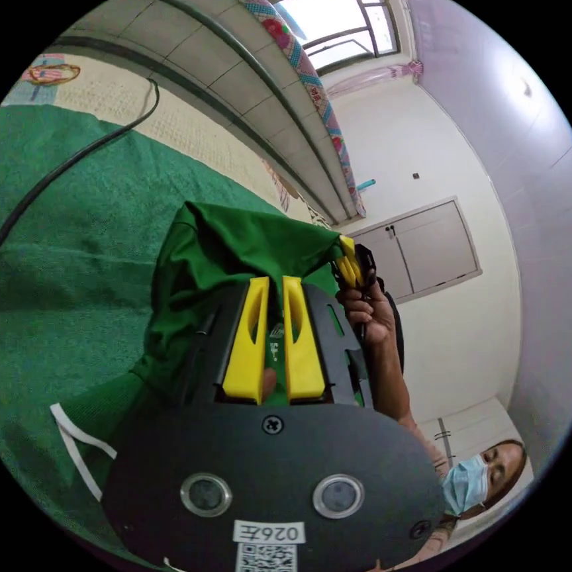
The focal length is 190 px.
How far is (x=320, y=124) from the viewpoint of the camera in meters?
0.93

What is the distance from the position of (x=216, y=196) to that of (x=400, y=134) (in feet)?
12.99

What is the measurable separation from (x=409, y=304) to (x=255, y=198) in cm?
308.9

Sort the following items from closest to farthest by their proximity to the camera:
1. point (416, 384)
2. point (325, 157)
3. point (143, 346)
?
1. point (143, 346)
2. point (325, 157)
3. point (416, 384)

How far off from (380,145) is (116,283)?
3.92 m

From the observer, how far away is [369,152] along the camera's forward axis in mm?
2608

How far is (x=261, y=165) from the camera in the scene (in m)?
0.57

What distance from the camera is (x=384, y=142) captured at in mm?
2463

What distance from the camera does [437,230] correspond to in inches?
91.82

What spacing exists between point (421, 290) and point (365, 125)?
3.15 m

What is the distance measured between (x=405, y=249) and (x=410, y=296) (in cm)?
77.2

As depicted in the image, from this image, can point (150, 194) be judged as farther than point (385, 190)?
No

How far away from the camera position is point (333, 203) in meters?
2.24

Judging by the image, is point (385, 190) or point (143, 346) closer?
point (143, 346)

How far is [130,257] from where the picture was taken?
5.86 inches

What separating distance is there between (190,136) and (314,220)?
796 mm

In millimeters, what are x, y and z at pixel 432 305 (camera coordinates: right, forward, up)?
(2323, 2405, -315)

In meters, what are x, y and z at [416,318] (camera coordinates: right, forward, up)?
(2.056, 2.502, -0.509)

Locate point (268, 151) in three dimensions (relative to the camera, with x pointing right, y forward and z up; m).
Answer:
(-0.115, 1.083, 0.930)

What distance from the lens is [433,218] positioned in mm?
2343

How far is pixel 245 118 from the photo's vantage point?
767 millimetres

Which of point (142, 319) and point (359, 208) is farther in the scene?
point (359, 208)

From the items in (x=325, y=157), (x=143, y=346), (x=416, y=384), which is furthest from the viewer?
(x=416, y=384)
